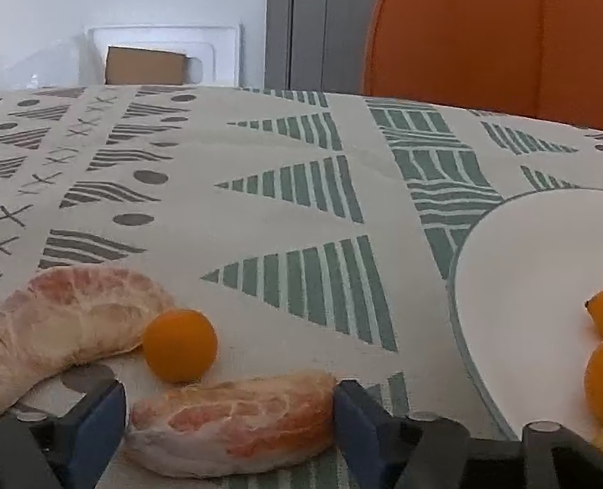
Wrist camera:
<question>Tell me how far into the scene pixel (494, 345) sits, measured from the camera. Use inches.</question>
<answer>~6.6 inches</answer>
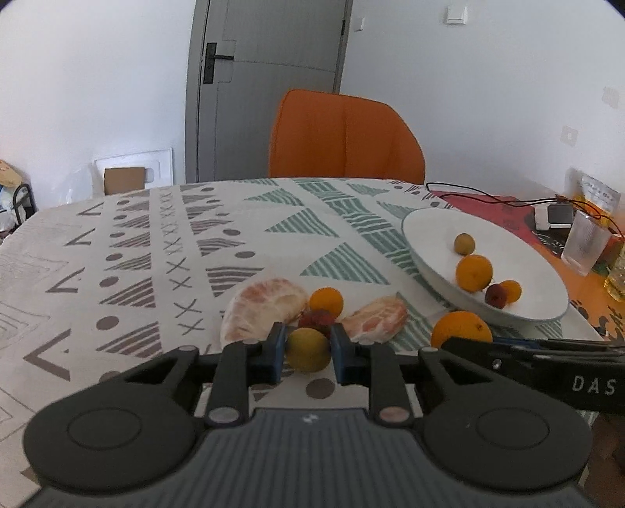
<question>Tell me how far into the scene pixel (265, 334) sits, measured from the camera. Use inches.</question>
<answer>~7.0 inches</answer>
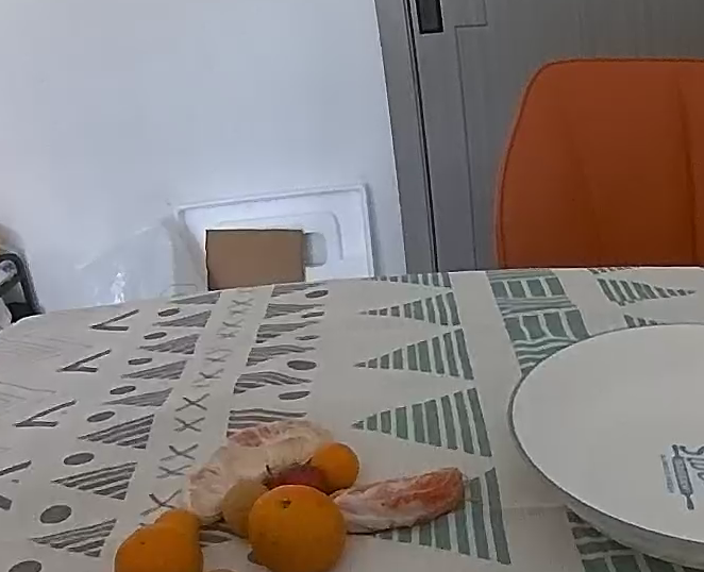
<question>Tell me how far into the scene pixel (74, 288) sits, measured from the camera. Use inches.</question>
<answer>~80.4 inches</answer>
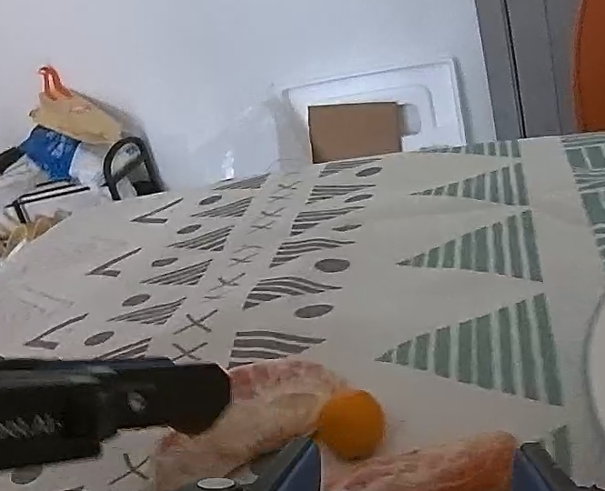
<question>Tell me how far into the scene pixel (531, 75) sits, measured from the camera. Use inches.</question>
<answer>~61.9 inches</answer>
